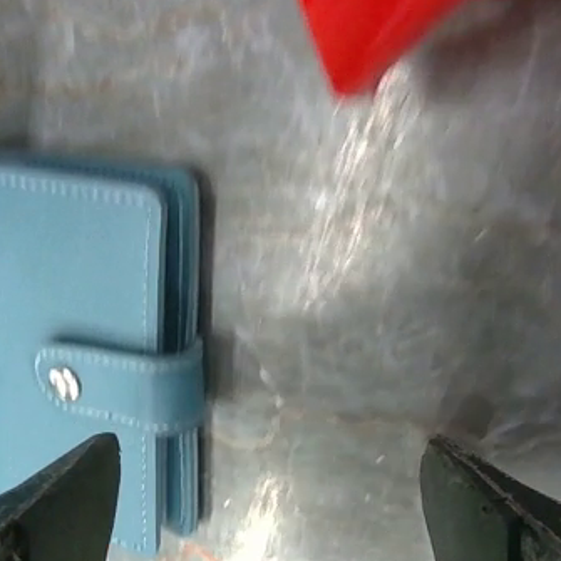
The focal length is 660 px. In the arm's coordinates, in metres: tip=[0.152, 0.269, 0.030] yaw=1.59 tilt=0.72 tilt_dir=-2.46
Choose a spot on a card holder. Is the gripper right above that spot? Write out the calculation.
Card holder: pixel (72, 252)
Going straight down, the gripper lands at: (306, 417)
Offset right in the picture ≈ -0.054 m
Offset up in the picture ≈ 0.041 m
Picture right, in the arm's axes = (cos(yaw), sin(yaw)) = (cos(1.59), sin(1.59)) = (-0.019, 1.000)
Picture up, in the arm's axes = (-sin(yaw), cos(yaw)) = (-1.000, -0.019)
Move = offset right · picture right + offset up · picture up = -0.054 · (-0.019, 1.000) + 0.041 · (-1.000, -0.019) = (-0.040, -0.055) m
Target = tip + move = (0.152, 0.269) + (-0.040, -0.055) = (0.112, 0.214) m
Distance to move = √((-0.040)² + (-0.055)²) = 0.068 m
Lined up (within 0.02 m)? 0.068 ≥ 0.02, so no
